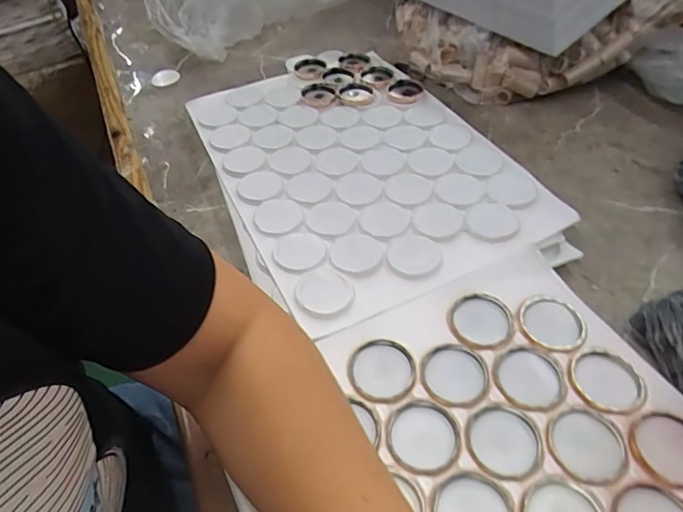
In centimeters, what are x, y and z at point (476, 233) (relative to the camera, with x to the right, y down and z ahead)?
(13.4, -2.2, 47.8)

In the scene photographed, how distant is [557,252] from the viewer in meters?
0.474

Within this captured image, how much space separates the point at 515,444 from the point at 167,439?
314mm

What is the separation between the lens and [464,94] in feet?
2.305

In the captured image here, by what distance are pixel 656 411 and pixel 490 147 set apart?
0.340 metres

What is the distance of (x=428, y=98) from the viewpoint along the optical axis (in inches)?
25.61

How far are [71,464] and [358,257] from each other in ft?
0.980

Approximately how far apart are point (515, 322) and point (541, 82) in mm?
426

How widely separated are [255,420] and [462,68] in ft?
2.055

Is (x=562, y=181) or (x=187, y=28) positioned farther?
(x=187, y=28)

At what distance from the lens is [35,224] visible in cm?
19.3

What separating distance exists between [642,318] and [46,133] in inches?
17.14

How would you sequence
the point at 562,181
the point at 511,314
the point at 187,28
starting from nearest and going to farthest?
the point at 511,314 < the point at 562,181 < the point at 187,28

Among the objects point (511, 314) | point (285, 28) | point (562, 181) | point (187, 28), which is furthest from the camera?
point (285, 28)

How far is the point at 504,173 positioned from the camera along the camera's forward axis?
541mm

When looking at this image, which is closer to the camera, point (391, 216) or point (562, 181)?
point (391, 216)

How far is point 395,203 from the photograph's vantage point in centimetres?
51.6

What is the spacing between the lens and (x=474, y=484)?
313 millimetres

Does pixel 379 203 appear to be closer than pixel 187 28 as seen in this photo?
Yes

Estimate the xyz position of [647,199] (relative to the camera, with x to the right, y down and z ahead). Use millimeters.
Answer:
(343, -63, 539)

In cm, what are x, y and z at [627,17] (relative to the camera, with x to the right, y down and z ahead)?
(36.8, -30.7, 62.1)

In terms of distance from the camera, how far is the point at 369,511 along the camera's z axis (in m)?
0.232

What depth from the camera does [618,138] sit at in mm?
600
